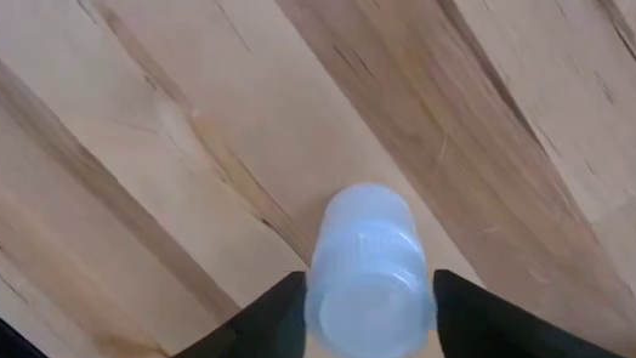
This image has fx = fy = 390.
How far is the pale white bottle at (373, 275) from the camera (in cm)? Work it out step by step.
Actual size ≈ 3.0 cm
Edge pixels: (308, 288), (425, 265)
Size in the image = √((425 − 308)² + (288 − 265)²) = 119 px
Depth = focal length × actual size / size in the image = 390 × 3.0 / 119 = 9.8 cm
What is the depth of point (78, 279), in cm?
16.8
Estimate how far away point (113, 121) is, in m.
0.142
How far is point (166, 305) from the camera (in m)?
0.170
